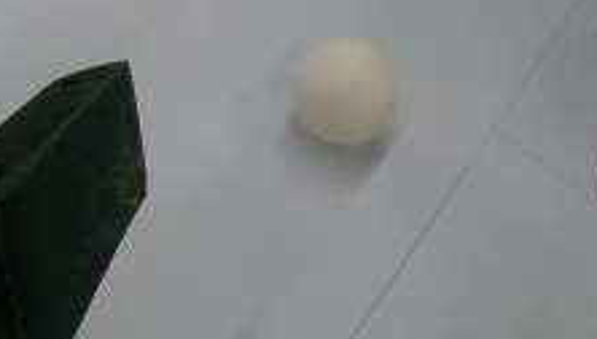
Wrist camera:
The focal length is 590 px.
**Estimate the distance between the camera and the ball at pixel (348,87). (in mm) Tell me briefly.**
Estimated at 199 millimeters.

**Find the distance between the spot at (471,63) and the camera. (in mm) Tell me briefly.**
Close to 267 millimeters.

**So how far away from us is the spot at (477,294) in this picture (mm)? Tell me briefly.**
Depth: 204 millimeters.

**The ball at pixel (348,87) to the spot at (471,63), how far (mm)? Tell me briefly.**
The distance is about 96 millimeters.

